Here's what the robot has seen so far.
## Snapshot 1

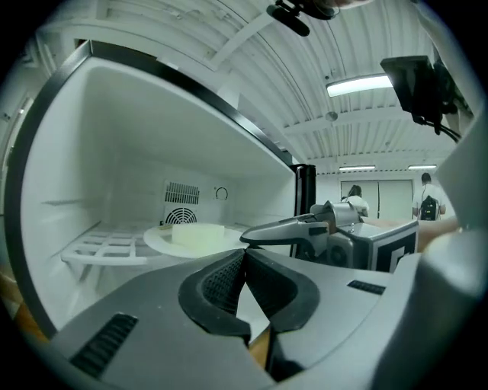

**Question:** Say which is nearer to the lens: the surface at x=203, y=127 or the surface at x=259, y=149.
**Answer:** the surface at x=203, y=127

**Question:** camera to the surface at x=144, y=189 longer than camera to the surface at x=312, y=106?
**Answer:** no

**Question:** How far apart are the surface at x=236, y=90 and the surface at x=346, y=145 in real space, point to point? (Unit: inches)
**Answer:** 155.2 inches

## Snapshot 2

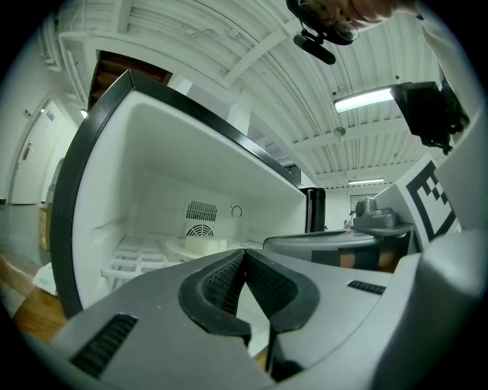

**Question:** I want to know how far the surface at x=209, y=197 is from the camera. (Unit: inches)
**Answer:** 13.1 inches

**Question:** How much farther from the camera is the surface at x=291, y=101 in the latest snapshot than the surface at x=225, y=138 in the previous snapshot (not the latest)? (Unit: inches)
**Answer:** 71.3 inches

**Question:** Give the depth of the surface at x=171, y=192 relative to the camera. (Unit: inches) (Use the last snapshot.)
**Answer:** 10.1 inches

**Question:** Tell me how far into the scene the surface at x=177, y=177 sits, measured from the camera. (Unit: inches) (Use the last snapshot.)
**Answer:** 9.8 inches

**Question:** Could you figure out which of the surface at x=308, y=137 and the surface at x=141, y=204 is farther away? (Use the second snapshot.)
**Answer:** the surface at x=308, y=137

